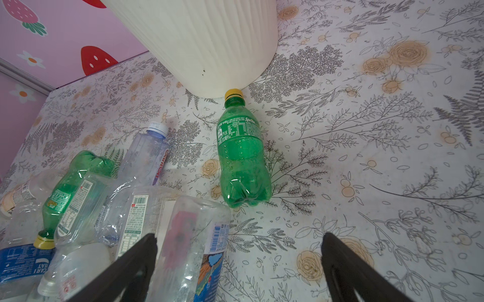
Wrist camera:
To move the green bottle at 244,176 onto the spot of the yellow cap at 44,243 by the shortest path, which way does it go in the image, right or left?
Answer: Left.
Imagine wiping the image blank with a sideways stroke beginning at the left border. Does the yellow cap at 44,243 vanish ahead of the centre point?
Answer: Yes.
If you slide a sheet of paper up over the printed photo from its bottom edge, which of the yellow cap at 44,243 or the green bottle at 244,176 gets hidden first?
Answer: The yellow cap.
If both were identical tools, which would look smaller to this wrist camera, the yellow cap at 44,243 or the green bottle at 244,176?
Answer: The yellow cap.
